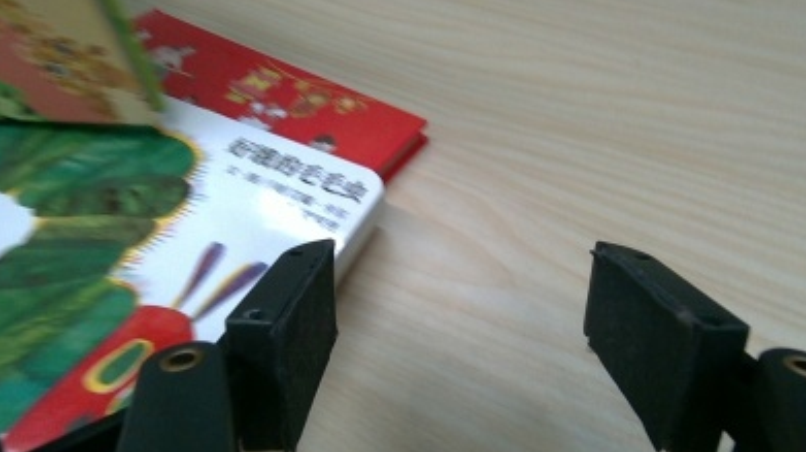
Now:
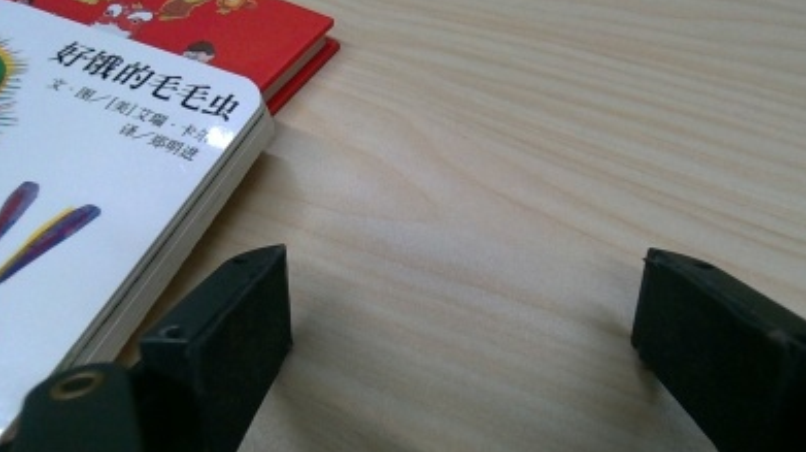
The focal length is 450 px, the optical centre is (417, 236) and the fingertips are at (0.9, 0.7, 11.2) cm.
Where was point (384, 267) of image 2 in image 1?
[471, 323]
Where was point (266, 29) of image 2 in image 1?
[374, 127]
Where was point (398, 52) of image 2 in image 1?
[476, 147]
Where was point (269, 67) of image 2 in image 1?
[377, 156]
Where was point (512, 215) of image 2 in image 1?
[575, 287]
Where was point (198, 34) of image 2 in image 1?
[322, 128]
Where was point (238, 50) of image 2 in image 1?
[353, 142]
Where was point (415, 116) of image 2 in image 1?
[492, 201]
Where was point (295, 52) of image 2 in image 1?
[397, 145]
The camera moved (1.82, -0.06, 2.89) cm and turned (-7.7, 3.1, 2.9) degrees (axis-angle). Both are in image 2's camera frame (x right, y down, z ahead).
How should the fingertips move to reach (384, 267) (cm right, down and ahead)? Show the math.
In image 1: (471, 323)
Lens distortion: small
Corrected for the turn = (471, 323) rotated by (7.7, -3.1, -2.9) degrees = (448, 259)
Shift in x = 448 − 384 = 64 px
Pixels from centre = 448 − 417 = 31 px
Depth = (focal length × move right − pixels from centre × move ahead) / shift = (450 × 1.82 − 31 × 2.89) / 64 = (819 − 89.59) / 64 = 729.41 / 64 = 11.4 cm
Right of the camera = (x − centre x) × depth / focal length = (384 − 417) × 11.4 / 450 = -0.8 cm
Down from the camera = (y − centre y) × depth / focal length = (267 − 236) × 11.4 / 450 = 0.8 cm
Offset = (right, down, depth) − fingertips = (-0.8, 0.8, 11.4) − (0.9, 0.7, 11.2) = (-1.7, 0.1, 0.2) cm
Between the fingers? yes
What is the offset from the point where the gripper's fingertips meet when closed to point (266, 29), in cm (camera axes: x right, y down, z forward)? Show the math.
In image 1: (374, 127)
Lens distortion: small
Corrected for the turn = (374, 127) rotated by (7.7, -3.1, -2.9) degrees = (340, 62)
Shift in x = 340 − 266 = 74 px
Pixels from centre = 340 − 417 = -77 px
Depth = (focal length × move right − pixels from centre × move ahead) / shift = (450 × 1.82 − (-77) × 2.89) / 74 = (819 − (-222.53)) / 74 = 1041.53 / 74 = 14.1 cm
Right of the camera = (x − centre x) × depth / focal length = (266 − 417) × 14.1 / 450 = -4.7 cm
Down from the camera = (y − centre y) × depth / focal length = (29 − 236) × 14.1 / 450 = -6.5 cm
Offset = (right, down, depth) − fingertips = (-4.7, -6.5, 14.1) − (0.9, 0.7, 11.2) = (-5.6, -7.2, 2.9) cm
Between the fingers? no
